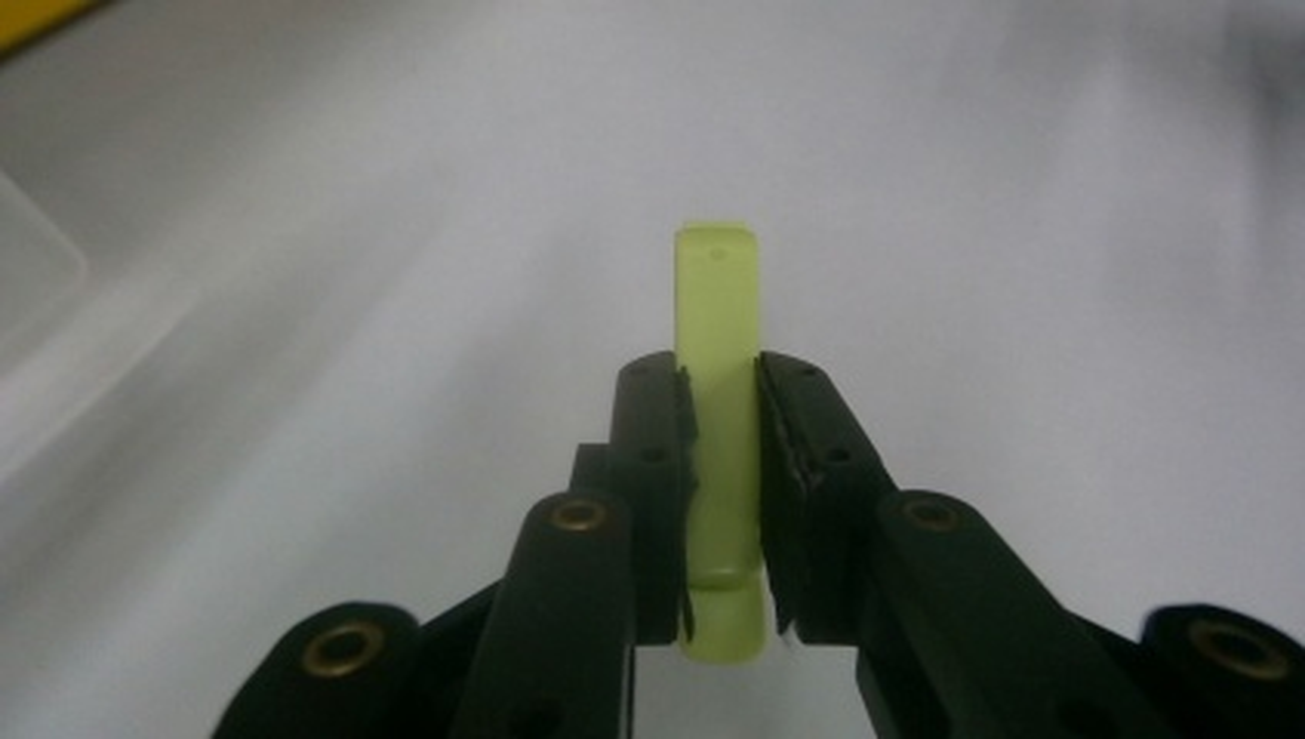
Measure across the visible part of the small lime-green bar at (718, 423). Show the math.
Actual size ≈ 5.8 cm
Endpoints: (715, 222), (723, 663)
Size in pixels = √((723 − 715)² + (663 − 222)²) = 441 px
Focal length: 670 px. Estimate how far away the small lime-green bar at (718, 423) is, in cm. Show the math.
Distance = focal length × actual size / size in pixels = 670 × 5.8 / 441 = 8.8 cm
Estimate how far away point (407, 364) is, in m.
0.155
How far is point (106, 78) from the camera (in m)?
0.175
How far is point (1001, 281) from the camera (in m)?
0.196
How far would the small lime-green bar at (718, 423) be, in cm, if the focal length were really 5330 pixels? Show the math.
Distance = focal length × actual size / size in pixels = 5330 × 5.8 / 441 = 70.1 cm
